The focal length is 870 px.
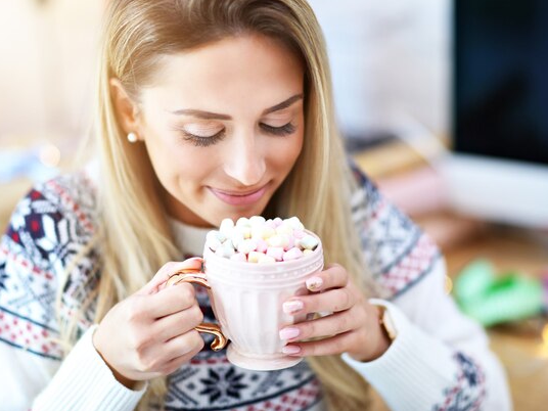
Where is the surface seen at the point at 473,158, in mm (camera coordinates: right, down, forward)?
(464, -108, 2022)

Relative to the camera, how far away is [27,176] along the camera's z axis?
177 cm

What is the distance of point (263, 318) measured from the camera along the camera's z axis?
2.84 ft

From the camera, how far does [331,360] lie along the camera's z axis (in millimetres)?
1179

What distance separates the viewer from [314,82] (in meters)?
1.00

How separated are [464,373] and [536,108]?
2.92 feet

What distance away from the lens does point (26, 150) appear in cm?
195

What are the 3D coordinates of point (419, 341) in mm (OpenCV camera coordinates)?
(184, 173, 1102)

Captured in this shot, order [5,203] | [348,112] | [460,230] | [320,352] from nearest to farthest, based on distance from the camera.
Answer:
1. [320,352]
2. [5,203]
3. [460,230]
4. [348,112]

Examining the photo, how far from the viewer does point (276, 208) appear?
3.87ft

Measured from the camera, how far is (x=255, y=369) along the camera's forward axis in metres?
0.90

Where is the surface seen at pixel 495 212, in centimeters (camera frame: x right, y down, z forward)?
(51, 2, 201)

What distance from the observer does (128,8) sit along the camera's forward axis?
99 cm

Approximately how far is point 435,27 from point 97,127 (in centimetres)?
154

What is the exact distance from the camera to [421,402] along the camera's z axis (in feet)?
3.66

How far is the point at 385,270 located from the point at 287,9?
1.41 ft

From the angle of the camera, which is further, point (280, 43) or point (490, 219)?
point (490, 219)

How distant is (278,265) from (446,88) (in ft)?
5.61

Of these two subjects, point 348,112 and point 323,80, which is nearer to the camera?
point 323,80

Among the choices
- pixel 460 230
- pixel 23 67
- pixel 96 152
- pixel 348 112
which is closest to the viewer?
pixel 96 152

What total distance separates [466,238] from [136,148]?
1.15 m

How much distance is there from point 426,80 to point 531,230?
609 millimetres

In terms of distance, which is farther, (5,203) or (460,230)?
(460,230)
